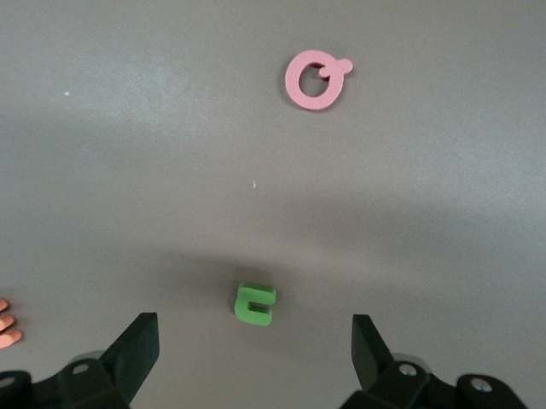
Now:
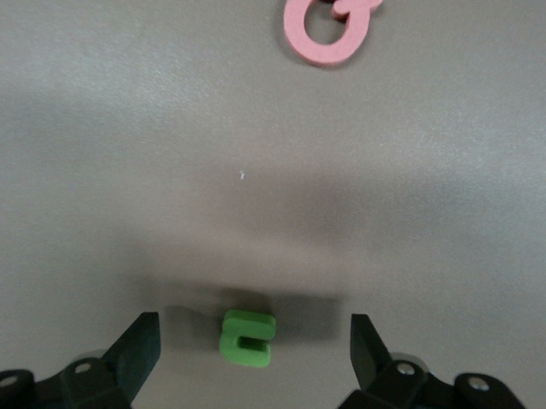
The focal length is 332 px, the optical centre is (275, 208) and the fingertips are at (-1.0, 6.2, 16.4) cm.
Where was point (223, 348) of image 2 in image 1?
[237, 309]
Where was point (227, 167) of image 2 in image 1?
[243, 178]
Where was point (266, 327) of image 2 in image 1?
[268, 295]
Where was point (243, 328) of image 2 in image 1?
[251, 295]
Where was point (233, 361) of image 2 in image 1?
[243, 319]
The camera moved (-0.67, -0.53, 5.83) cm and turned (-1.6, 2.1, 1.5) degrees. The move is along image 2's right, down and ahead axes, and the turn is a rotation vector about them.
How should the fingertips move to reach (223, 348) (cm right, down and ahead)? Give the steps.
Same point in image 1: (237, 309)
Lens distortion: small
Without the rotation = (237, 309) rotated by (1.6, -2.1, -1.5) degrees = (228, 301)
Shift in y = 301 - 348 = -47 px
Pixels from centre = 301 - 208 = 93 px
Depth = (focal length * move down - pixels from centre * move ahead) / shift = (332 * (-0.53) - 93 * 5.83) / (-47) = (-175.96 - 542.19) / (-47) = -718.15 / (-47) = 15.3 cm
Right of the camera = (x - centre x) * depth / focal length = (223 - 275) * 15.3 / 332 = -2.4 cm
Down from the camera = (y - centre y) * depth / focal length = (348 - 208) * 15.3 / 332 = 6.5 cm
From the fingertips = (right, down, depth) - fingertips = (-2.4, 6.5, 15.3) - (-1.0, 6.2, 16.4) = (-1.4, 0.3, -1.1) cm
Would the fingertips close on that exact spot? yes
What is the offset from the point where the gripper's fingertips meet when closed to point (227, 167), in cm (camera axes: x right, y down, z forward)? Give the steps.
Same point in image 1: (243, 178)
Lens distortion: small
Without the rotation = (243, 178) rotated by (1.6, -2.1, -1.5) degrees = (230, 169)
Shift in x = 230 - 227 = 3 px, too small to triangulate
Estimated depth: about 14.4 cm
Right of the camera = (x - centre x) * depth / focal length = (227 - 275) * 14.4 / 332 = -2.1 cm
Down from the camera = (y - centre y) * depth / focal length = (167 - 208) * 14.4 / 332 = -1.8 cm
From the fingertips = (right, down, depth) - fingertips = (-2.1, -1.8, 14.4) - (-1.0, 6.2, 16.4) = (-1.1, -8.0, -2.0) cm
Would the fingertips close on that exact spot? no
